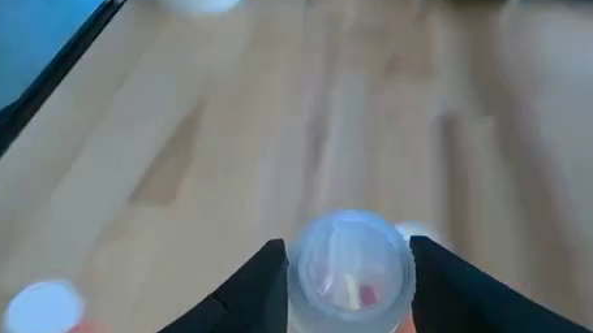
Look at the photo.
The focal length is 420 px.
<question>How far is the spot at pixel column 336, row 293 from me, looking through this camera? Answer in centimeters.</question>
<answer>approx. 10.4 cm</answer>
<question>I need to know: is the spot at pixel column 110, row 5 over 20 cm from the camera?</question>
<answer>yes</answer>
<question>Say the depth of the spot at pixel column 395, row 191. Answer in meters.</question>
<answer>approx. 0.292 m</answer>
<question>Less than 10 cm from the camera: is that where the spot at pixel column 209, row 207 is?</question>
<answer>no</answer>
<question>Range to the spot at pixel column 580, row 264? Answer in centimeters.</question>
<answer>approx. 25.8 cm</answer>
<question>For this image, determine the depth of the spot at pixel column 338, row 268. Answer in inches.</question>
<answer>approx. 4.2 in</answer>
